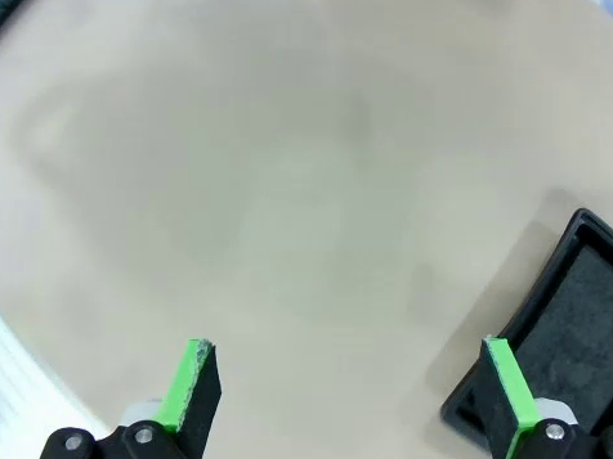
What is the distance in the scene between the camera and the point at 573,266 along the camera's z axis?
31.3 centimetres

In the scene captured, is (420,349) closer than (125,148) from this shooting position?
Yes

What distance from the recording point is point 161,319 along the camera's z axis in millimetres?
351

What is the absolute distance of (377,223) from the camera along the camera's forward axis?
1.125ft

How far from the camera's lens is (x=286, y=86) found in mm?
367

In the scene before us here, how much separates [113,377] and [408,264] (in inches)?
10.04

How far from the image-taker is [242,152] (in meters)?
0.363

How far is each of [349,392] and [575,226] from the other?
0.206 metres

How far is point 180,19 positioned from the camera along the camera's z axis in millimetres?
388

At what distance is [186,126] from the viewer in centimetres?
37.2

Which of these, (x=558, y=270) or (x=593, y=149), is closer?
(x=558, y=270)

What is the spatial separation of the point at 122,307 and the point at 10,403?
345 millimetres

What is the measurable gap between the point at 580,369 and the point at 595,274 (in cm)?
7.5

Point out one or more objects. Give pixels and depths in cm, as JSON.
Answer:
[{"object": "tray", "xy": [577, 333], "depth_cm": 30.4}]

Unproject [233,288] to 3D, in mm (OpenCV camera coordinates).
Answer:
(-56, 45, 348)

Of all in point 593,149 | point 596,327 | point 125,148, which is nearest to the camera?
point 596,327

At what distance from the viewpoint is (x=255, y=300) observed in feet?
1.133

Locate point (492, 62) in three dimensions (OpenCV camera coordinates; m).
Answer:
(0.156, -0.141, 0.351)
